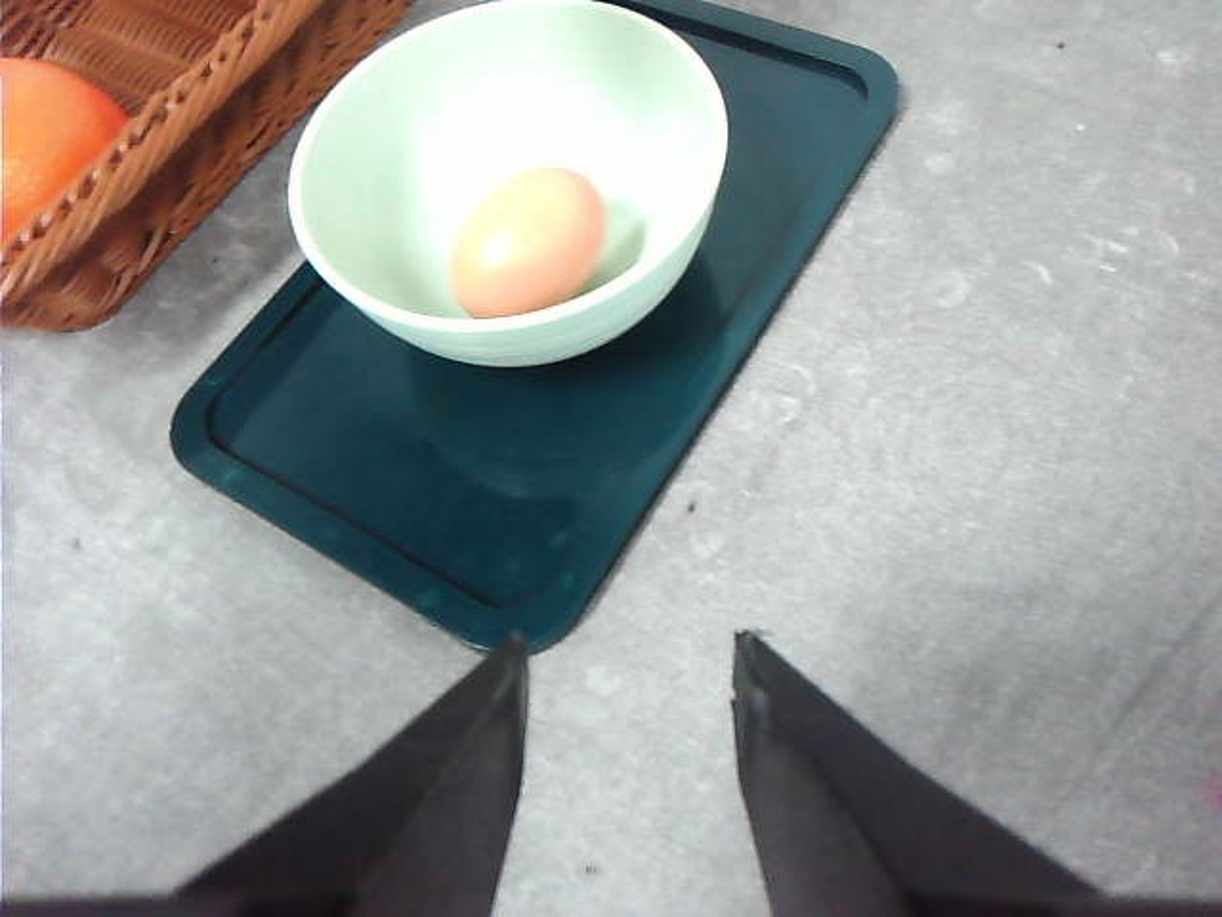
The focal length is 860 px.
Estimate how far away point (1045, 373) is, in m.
0.28
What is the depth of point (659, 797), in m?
0.24
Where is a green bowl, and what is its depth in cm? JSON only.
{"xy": [493, 90], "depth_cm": 29.8}
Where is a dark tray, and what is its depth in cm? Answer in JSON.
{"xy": [485, 495], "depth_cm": 27.7}
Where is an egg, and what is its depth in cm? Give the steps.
Position in the image: (527, 247)
Edges: (454, 255), (603, 225)
Span in the image = √((603 - 454)² + (255 - 225)²) = 152 px
Actual span ≈ 4.9 cm
Distance = focal length · actual span / span in the image = 860 · 4.9 / 152 = 27.7 cm
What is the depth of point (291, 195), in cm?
25.5
